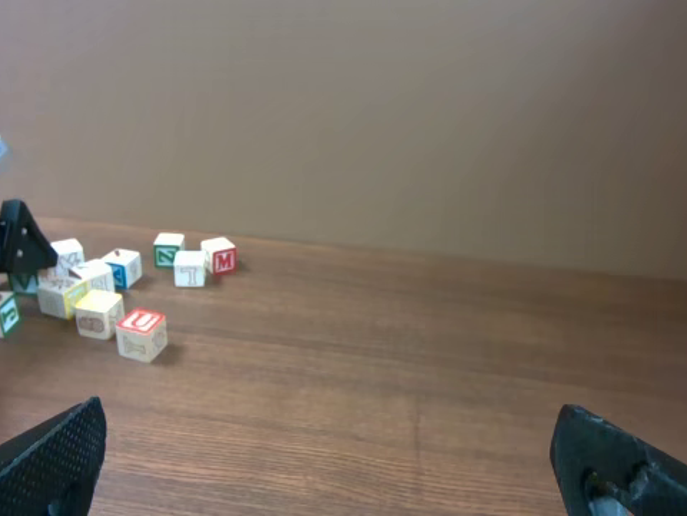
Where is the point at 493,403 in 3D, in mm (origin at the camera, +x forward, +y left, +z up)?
(385, -123, -120)

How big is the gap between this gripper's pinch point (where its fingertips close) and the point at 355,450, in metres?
0.25

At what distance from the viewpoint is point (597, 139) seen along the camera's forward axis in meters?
0.57

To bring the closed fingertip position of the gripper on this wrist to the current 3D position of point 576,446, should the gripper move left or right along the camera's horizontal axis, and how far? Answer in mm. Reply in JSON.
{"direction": "right", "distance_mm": 47}

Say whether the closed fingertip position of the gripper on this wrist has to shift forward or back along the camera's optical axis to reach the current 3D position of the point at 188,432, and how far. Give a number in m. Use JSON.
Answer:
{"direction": "forward", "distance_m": 0.228}

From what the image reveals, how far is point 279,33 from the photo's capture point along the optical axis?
525mm

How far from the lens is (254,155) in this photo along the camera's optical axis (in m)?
0.59

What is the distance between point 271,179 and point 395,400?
1.122ft

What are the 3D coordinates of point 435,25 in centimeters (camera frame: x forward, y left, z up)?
(51.9, -10.3, 26.0)

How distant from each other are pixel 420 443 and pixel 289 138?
1.284 ft

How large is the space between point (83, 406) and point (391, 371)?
34.0 cm

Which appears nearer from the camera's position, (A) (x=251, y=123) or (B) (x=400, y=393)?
(B) (x=400, y=393)

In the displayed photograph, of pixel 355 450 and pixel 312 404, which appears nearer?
pixel 355 450

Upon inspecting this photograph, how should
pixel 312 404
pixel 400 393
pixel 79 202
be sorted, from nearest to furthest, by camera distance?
1. pixel 312 404
2. pixel 400 393
3. pixel 79 202

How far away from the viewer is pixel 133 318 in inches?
15.17

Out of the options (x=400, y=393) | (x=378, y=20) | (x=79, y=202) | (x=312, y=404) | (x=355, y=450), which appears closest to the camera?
(x=355, y=450)

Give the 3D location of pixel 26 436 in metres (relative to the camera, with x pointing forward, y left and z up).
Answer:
(0.073, 0.051, -0.029)

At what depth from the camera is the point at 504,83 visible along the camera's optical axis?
546 millimetres

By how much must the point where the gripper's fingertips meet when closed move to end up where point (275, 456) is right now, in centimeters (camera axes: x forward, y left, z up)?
(21.8, 4.3, -10.0)

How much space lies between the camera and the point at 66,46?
0.53m

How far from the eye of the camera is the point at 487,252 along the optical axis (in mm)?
644

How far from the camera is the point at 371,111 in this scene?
0.56 m

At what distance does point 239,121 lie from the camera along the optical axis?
570 mm

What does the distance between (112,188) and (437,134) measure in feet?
1.41

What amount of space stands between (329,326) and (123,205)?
1.170 ft

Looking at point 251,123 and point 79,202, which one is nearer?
point 251,123

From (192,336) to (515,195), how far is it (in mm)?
434
